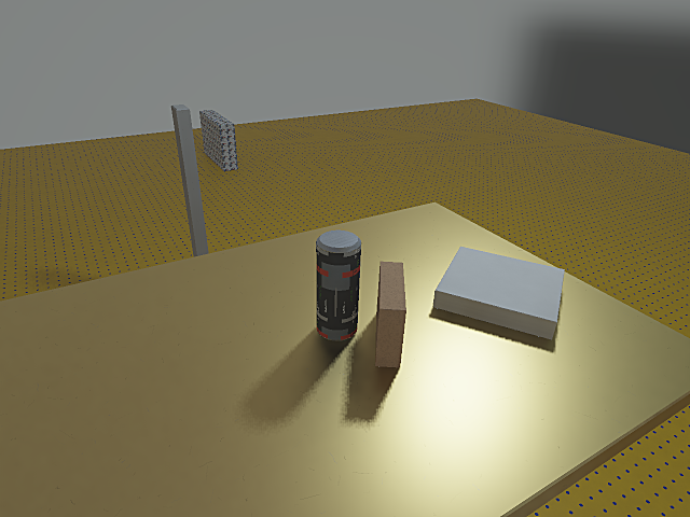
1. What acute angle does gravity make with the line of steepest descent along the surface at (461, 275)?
approx. 90°
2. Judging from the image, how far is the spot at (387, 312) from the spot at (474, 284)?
approx. 20.3 cm
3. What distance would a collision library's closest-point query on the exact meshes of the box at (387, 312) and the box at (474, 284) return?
approx. 5.4 cm
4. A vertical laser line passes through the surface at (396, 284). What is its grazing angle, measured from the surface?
approx. 90°
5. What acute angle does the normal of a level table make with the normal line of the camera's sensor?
approx. 61°
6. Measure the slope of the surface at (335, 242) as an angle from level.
approx. 2°
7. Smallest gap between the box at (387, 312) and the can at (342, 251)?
approx. 2.4 cm
